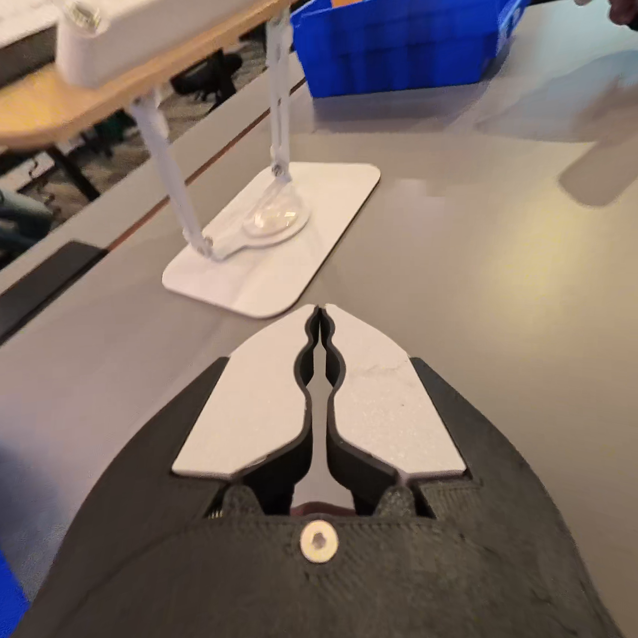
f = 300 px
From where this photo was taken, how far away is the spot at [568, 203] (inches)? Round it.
9 in
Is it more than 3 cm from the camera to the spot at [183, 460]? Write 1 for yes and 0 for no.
1
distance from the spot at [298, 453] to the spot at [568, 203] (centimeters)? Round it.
29 cm
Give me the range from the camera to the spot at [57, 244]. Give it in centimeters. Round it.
44 cm
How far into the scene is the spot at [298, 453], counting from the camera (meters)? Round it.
0.07 m
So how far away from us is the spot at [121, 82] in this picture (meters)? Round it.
0.15 m
